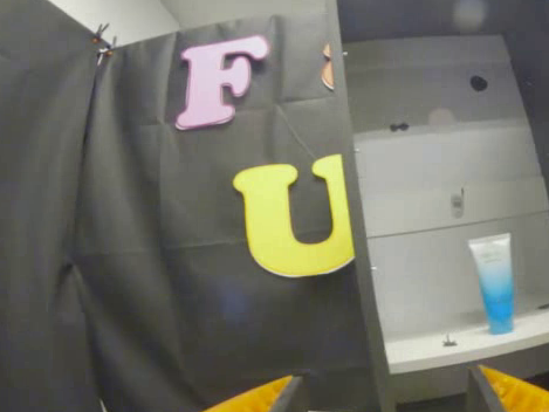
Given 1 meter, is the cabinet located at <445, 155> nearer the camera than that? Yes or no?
Yes.
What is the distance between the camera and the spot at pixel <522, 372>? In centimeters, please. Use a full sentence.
The estimated depth of the spot at pixel <522, 372> from the camera is 55.6 centimeters.
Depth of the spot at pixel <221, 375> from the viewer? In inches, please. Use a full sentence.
In this image, the depth of the spot at pixel <221, 375> is roughly 37.6 inches.
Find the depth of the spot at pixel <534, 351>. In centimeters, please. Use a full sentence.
The distance between the lens and the spot at pixel <534, 351> is 55.8 centimeters.
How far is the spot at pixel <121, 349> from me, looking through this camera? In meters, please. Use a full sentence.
Seen from the camera, the spot at pixel <121, 349> lies at a depth of 0.987 meters.
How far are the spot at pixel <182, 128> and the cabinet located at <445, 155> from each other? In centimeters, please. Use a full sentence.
A string stretched from the spot at pixel <182, 128> to the cabinet located at <445, 155> would measure 77.9 centimeters.
